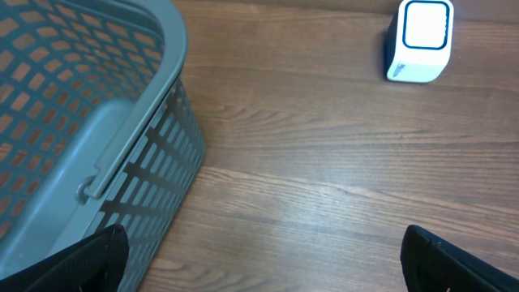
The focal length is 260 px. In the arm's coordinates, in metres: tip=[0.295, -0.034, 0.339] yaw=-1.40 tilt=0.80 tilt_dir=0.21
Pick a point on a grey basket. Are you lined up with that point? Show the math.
Grey basket: at (70, 62)
Going straight down, the gripper lands at: (267, 240)
Gap right in the image ≈ -0.295 m
Gap up in the image ≈ 0.248 m
Image right, in the arm's axes = (cos(yaw), sin(yaw)) = (cos(-1.40), sin(-1.40)) = (0.170, -0.985)
Image up, in the arm's axes = (-sin(yaw), cos(yaw)) = (0.985, 0.170)
Move = gap right × image right + gap up × image up = -0.295 × (0.170, -0.985) + 0.248 × (0.985, 0.170) = (0.194, 0.333) m
Goal = tip + move = (0.295, -0.034) + (0.194, 0.333) = (0.489, 0.299) m
Distance to move = √(0.194² + 0.333²) = 0.385 m
Lined up (within 0.02 m)? 0.385 ≥ 0.02, so no
